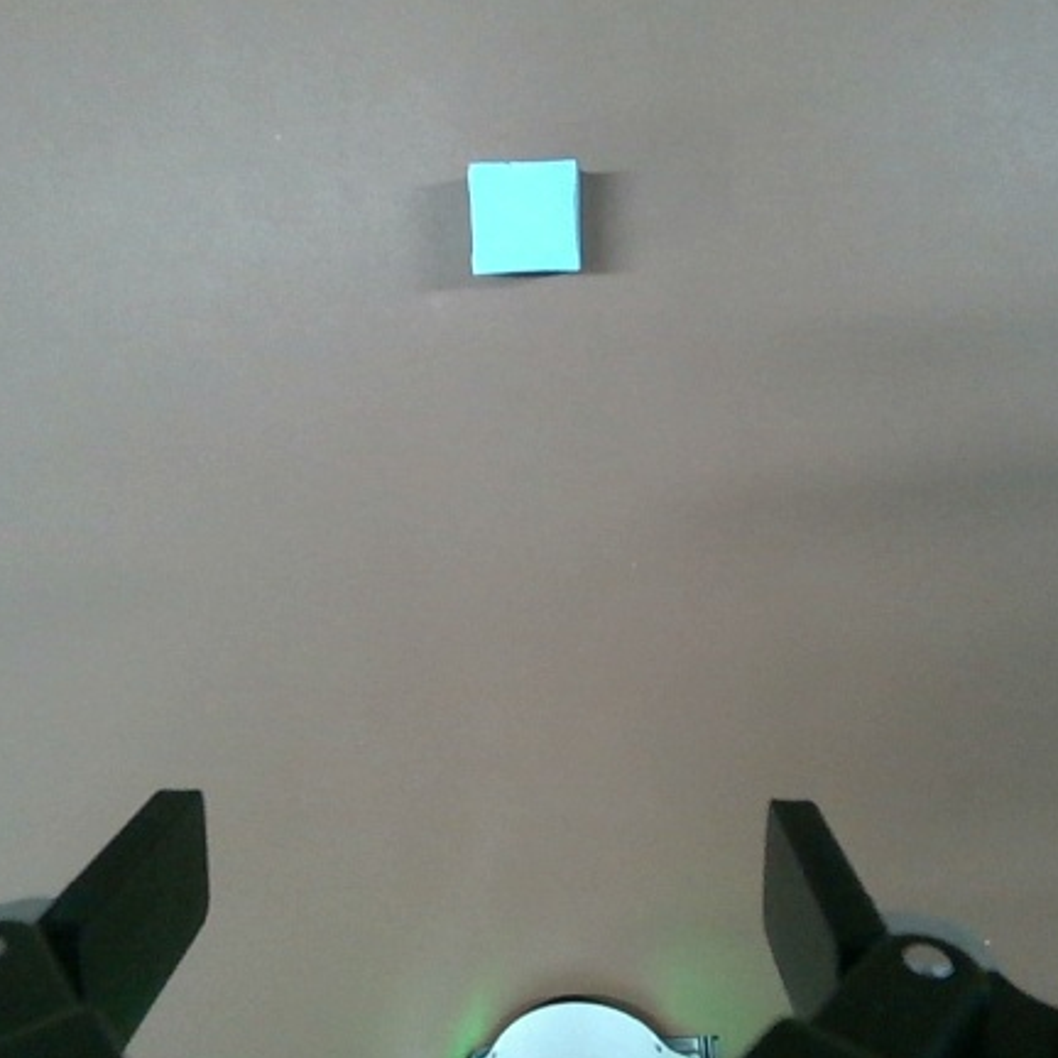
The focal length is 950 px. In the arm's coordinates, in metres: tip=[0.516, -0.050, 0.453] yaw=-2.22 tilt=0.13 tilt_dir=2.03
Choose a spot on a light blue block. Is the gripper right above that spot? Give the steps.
Light blue block: pixel (525, 204)
Going straight down, the gripper lands at: (572, 443)
Gap right in the picture ≈ -0.022 m
Gap up in the picture ≈ 0.143 m
Picture right, in the arm's axes = (cos(yaw), sin(yaw)) = (cos(-2.22), sin(-2.22)) = (-0.605, -0.797)
Picture up, in the arm's axes = (-sin(yaw), cos(yaw)) = (0.797, -0.605)
Move = gap right × picture right + gap up × picture up = -0.022 × (-0.605, -0.797) + 0.143 × (0.797, -0.605) = (0.127, -0.069) m
New position = tip + move = (0.516, -0.050) + (0.127, -0.069) = (0.643, -0.119) m
Distance to move = √(0.127² + (-0.069)²) = 0.145 m
Lined up (within 0.02 m)? 0.145 ≥ 0.02, so no
